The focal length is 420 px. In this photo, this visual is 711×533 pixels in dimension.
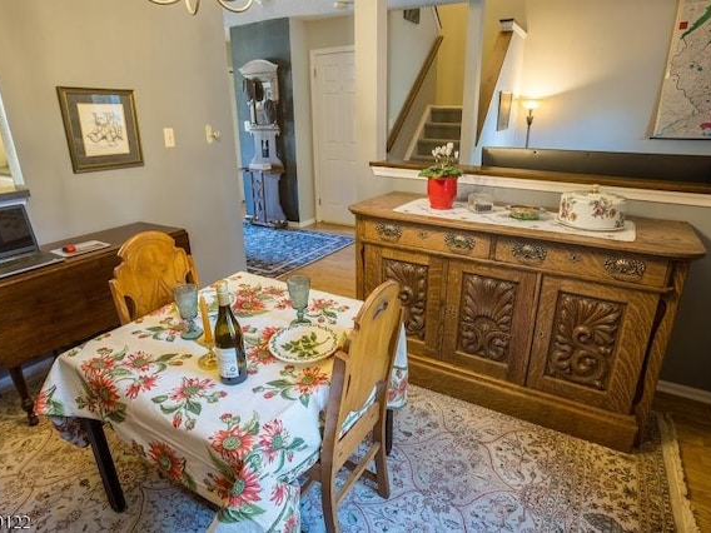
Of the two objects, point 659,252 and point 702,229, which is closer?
point 659,252

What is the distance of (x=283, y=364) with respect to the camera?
1.20 meters

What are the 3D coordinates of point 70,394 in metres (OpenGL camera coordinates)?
(-0.85, -0.38, -1.27)

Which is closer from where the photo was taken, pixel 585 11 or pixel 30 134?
pixel 30 134

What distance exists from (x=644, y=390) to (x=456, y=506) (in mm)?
899

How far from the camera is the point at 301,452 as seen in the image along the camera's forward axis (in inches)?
41.6

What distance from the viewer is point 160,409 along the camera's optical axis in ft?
3.43

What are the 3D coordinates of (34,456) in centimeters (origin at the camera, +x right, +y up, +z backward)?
(-137, -81, -182)

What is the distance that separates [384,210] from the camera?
207cm

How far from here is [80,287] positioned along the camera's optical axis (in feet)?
6.72

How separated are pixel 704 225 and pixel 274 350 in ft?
6.14

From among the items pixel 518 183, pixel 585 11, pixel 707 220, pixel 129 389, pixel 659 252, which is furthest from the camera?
pixel 585 11

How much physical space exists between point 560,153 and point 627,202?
626 mm

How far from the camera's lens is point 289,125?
4.96 metres

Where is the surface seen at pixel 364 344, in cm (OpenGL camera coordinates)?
(2, -20, -109)

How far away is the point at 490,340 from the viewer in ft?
6.49

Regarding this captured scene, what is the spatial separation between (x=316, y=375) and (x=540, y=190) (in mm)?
1569

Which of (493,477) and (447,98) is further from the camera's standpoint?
(447,98)

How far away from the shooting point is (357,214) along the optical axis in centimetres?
216

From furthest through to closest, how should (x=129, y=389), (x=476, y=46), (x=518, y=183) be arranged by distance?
1. (x=476, y=46)
2. (x=518, y=183)
3. (x=129, y=389)

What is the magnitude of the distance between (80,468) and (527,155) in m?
2.67

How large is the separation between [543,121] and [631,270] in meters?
4.30

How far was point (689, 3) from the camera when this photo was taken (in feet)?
13.4
